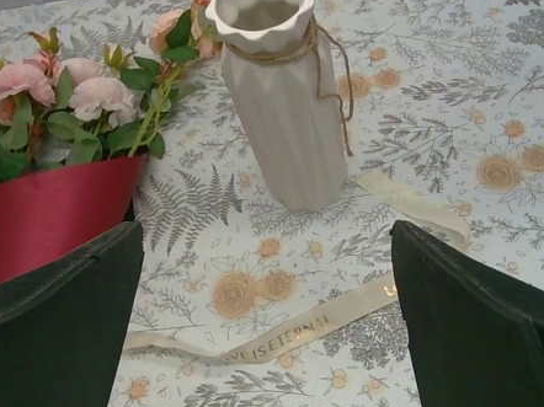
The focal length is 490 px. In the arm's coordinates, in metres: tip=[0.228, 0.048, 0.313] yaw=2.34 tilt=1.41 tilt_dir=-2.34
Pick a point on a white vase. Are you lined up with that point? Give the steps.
White vase: at (260, 9)
Going straight down, the gripper lands at: (340, 373)
Error right in the picture ≈ -0.025 m
Error up in the picture ≈ 0.207 m
Picture right, in the arm's axes = (cos(yaw), sin(yaw)) = (cos(2.34), sin(2.34)) = (-0.696, 0.718)
Picture up, in the arm's axes = (-sin(yaw), cos(yaw)) = (-0.718, -0.696)
Move = error right × picture right + error up × picture up = -0.025 × (-0.696, 0.718) + 0.207 × (-0.718, -0.696) = (-0.131, -0.162) m
Target = tip + move = (0.228, 0.048) + (-0.131, -0.162) = (0.097, -0.114) m
Length of the move = √((-0.131)² + (-0.162)²) = 0.208 m
Lined up (within 0.02 m)? 0.208 ≥ 0.02, so no
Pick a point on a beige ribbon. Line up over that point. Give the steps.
Beige ribbon: at (377, 293)
Going straight down, the gripper lands at: (340, 373)
Error right in the picture ≈ 0.036 m
Error up in the picture ≈ 0.066 m
Picture right, in the arm's axes = (cos(yaw), sin(yaw)) = (cos(2.34), sin(2.34)) = (-0.696, 0.718)
Picture up, in the arm's axes = (-sin(yaw), cos(yaw)) = (-0.718, -0.696)
Move = error right × picture right + error up × picture up = 0.036 × (-0.696, 0.718) + 0.066 × (-0.718, -0.696) = (-0.072, -0.020) m
Target = tip + move = (0.228, 0.048) + (-0.072, -0.020) = (0.156, 0.028) m
Length of the move = √((-0.072)² + (-0.020)²) = 0.075 m
Lined up before the move (within 0.02 m)? 0.075 ≥ 0.02, so no
